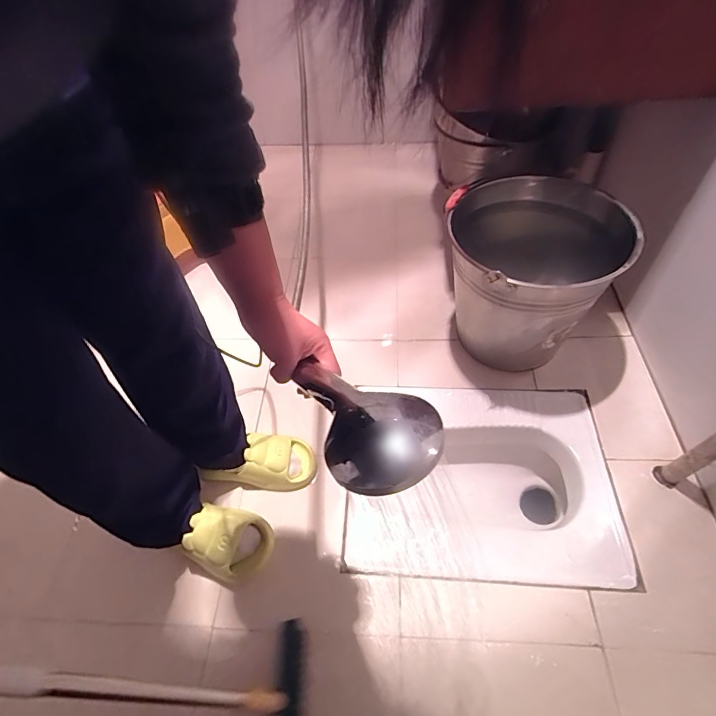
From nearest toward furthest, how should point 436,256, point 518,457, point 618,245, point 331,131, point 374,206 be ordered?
point 618,245, point 518,457, point 436,256, point 374,206, point 331,131

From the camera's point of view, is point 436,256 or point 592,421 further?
point 436,256

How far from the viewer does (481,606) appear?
689 mm

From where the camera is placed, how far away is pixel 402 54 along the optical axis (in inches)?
58.55

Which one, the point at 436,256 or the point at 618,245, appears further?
the point at 436,256

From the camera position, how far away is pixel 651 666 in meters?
0.614

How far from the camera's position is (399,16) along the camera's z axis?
1442mm

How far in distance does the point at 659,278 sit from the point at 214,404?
996mm

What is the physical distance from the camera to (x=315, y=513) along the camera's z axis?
78.8 cm

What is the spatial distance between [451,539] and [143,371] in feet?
1.898

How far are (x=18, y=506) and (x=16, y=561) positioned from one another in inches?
5.48

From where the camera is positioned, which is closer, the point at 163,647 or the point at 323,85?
the point at 163,647

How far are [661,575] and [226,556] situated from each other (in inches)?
28.34

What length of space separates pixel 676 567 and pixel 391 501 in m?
0.483

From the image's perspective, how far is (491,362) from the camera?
38.86 inches

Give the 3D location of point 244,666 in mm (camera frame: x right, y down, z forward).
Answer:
(-176, 479, 651)

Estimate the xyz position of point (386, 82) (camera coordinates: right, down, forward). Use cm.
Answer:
(10.7, -102.0, 155.3)

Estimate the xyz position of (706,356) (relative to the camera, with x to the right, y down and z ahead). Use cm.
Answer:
(75.0, -0.3, 90.2)

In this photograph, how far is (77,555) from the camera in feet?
2.515

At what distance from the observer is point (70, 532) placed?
0.791 m

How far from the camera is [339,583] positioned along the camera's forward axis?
0.713 m

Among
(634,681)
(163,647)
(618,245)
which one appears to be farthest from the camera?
(618,245)

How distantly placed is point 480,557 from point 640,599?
0.248 meters
